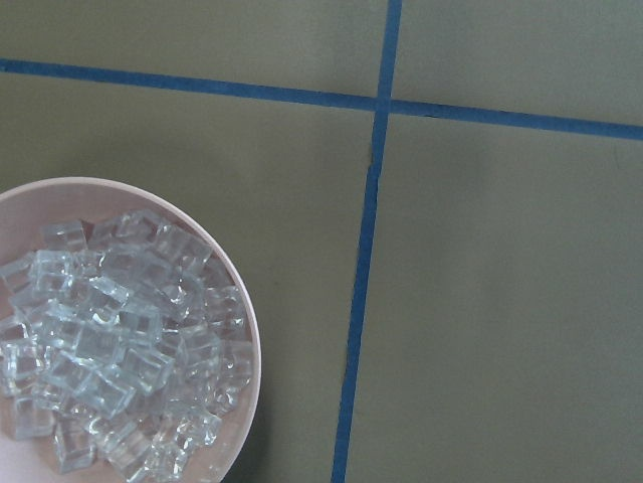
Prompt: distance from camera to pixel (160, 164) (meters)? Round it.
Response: around 0.35 meters

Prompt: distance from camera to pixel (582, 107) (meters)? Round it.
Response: around 0.34 meters

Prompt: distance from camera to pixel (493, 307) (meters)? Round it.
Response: around 0.34 meters

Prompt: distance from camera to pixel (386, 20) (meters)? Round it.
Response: around 0.34 meters

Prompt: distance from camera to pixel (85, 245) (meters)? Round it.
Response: around 0.30 meters

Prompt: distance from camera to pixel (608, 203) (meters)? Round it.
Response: around 0.34 meters

